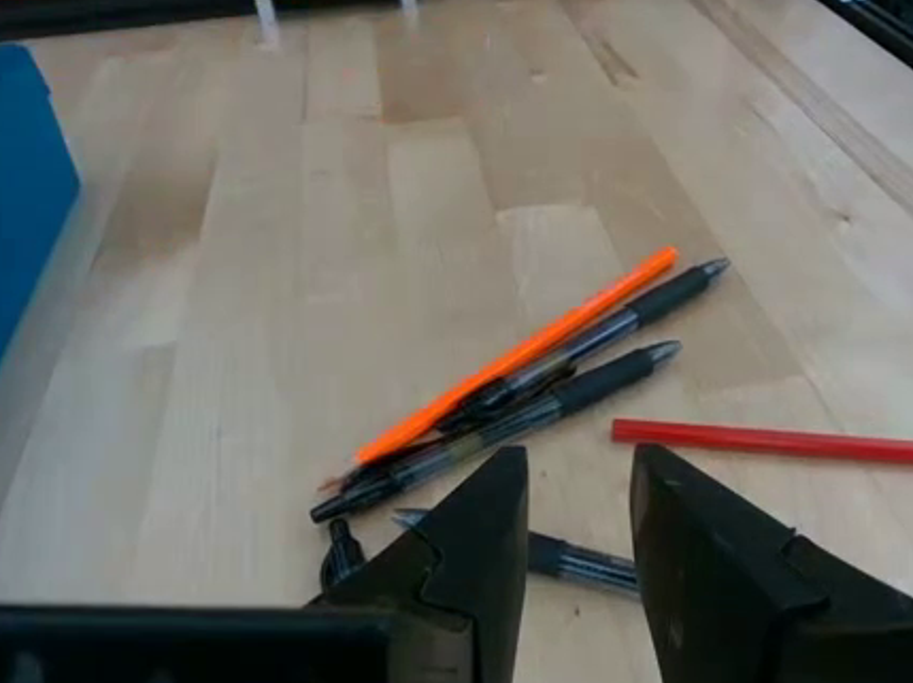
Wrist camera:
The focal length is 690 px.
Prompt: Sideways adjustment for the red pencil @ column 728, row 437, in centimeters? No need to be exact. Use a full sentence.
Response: Lining my fingers up with the red pencil @ column 728, row 437 takes a sideways move of 6 cm right.

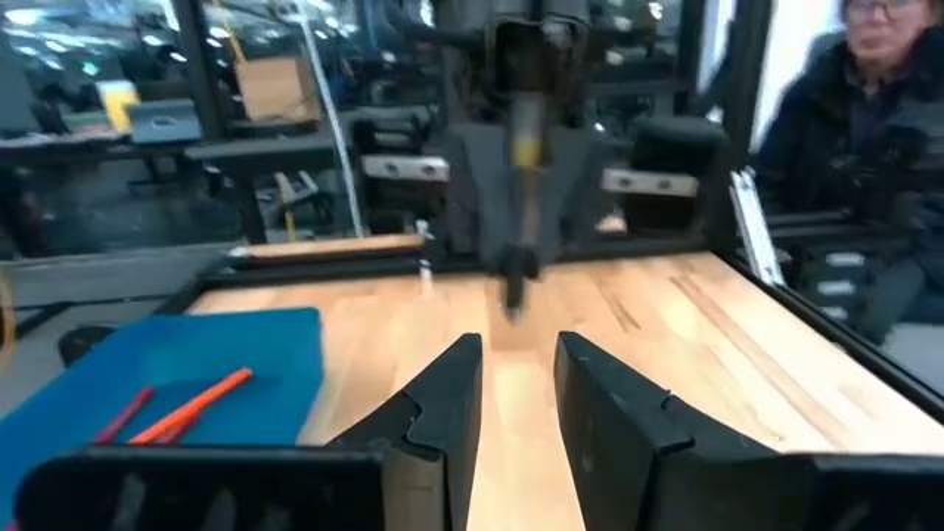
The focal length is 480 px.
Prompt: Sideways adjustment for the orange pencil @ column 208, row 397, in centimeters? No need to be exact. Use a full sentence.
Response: Lining my fingers up with the orange pencil @ column 208, row 397 takes a sideways move of 25 cm left.

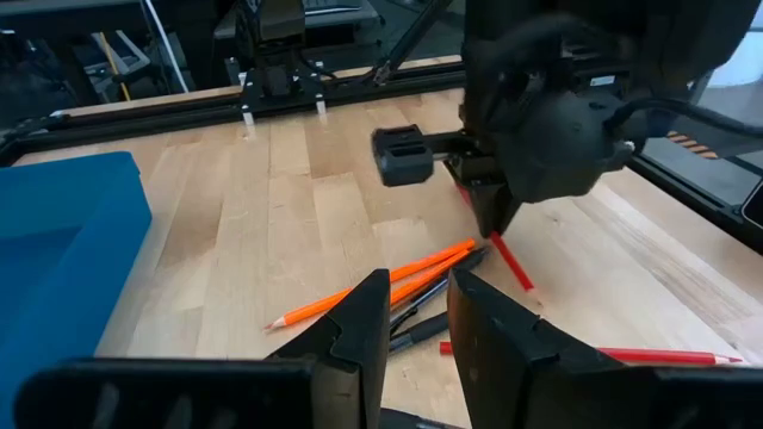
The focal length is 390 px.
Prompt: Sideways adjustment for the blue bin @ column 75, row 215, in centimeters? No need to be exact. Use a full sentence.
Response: Lining my fingers up with the blue bin @ column 75, row 215 takes a sideways move of 32 cm left.

